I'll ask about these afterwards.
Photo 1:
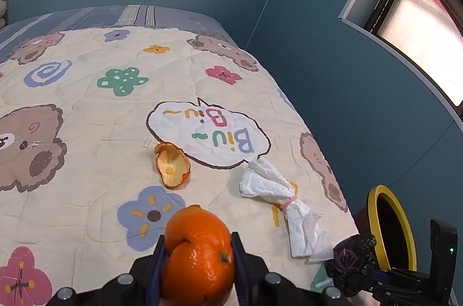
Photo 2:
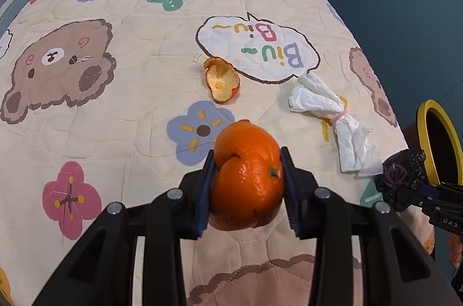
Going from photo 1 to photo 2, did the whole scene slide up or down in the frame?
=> Up
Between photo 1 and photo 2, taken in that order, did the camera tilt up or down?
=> Down
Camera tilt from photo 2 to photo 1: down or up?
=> Up
